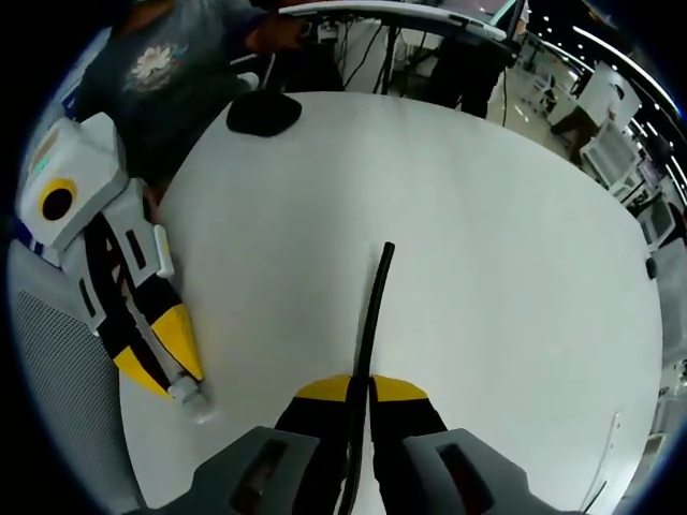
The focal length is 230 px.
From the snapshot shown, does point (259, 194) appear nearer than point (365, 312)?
No

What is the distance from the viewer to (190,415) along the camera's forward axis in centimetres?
10.1

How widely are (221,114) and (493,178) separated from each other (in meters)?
0.354

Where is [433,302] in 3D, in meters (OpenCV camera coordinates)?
(0.054, 0.025, 0.145)

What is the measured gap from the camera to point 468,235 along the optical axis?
6.61 inches

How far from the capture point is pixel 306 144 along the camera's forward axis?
19.8 centimetres

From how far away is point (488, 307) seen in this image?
146 millimetres

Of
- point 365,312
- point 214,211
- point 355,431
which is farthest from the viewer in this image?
point 214,211

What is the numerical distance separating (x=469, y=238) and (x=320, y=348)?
14.0 centimetres

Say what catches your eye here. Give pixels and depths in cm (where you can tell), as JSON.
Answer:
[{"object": "gland", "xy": [198, 403], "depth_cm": 10.3}, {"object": "cable", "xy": [374, 295]}]

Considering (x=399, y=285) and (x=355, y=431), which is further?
(x=399, y=285)

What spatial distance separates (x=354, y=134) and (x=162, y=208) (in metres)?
0.212

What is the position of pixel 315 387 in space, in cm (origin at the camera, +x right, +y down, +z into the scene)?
(-1.6, 5.3, 8.7)

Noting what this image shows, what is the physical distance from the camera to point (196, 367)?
0.107 m

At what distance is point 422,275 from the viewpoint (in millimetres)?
152

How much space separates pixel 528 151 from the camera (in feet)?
0.789

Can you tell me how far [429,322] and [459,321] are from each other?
0.023 metres

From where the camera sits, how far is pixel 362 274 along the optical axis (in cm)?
15.0
